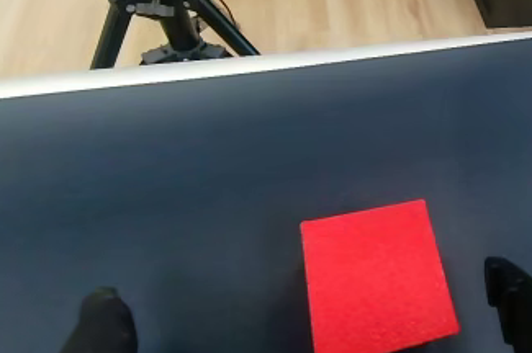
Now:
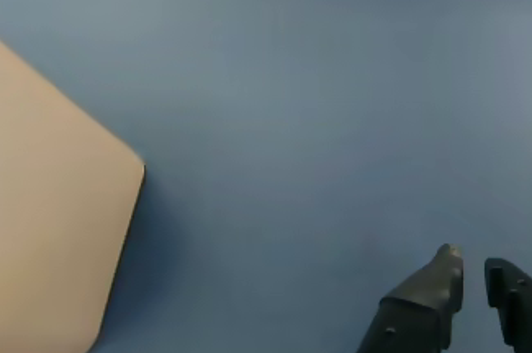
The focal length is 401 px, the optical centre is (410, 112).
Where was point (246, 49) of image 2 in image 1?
out of view
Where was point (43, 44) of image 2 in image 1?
out of view
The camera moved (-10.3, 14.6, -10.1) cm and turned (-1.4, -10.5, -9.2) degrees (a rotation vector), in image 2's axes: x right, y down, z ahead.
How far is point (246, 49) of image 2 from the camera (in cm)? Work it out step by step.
Match in image 1: out of view, so can't triangulate
Depth by eye ≈ 20.3 cm
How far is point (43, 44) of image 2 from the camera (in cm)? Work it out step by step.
Match in image 1: out of view, so can't triangulate
Depth by eye ≈ 19.7 cm
